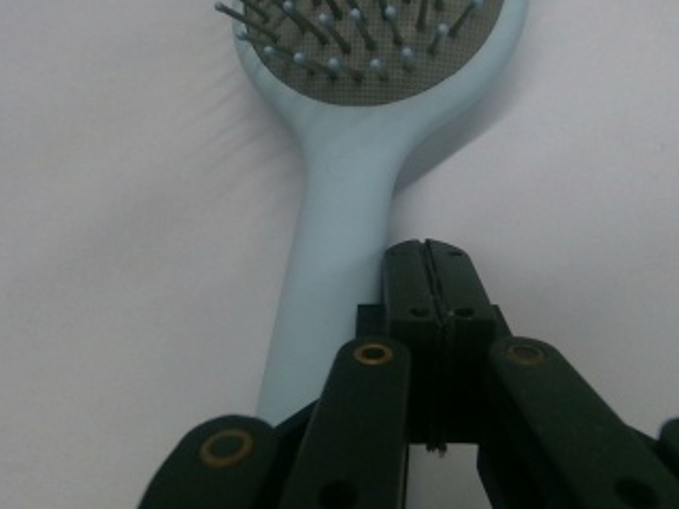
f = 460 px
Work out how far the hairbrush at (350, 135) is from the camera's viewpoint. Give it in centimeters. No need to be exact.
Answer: 9 cm
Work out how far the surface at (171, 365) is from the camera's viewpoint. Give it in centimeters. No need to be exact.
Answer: 12 cm
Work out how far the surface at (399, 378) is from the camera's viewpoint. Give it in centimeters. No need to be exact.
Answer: 6 cm
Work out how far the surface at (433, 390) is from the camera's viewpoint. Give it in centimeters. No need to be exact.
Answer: 8 cm
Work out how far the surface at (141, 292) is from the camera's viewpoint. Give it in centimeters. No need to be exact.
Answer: 13 cm
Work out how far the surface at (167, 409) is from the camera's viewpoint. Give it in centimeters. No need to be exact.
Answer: 12 cm
